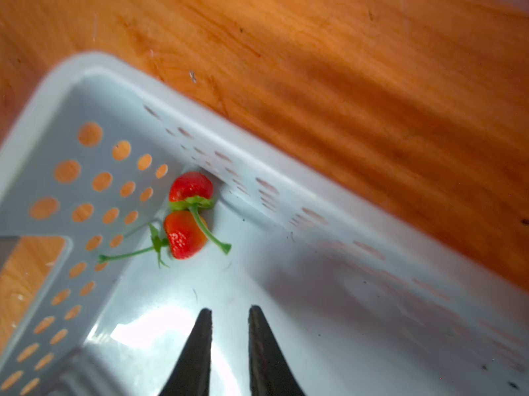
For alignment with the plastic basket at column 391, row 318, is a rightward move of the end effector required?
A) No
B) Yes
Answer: B
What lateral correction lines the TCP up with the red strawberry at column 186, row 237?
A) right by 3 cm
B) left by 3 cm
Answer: B
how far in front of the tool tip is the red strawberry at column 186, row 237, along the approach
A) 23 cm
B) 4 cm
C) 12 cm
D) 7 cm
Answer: B
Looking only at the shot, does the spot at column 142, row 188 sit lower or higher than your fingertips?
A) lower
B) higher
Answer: B
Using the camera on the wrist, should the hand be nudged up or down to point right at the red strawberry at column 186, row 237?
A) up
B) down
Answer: A
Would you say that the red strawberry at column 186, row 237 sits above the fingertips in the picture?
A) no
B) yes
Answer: B
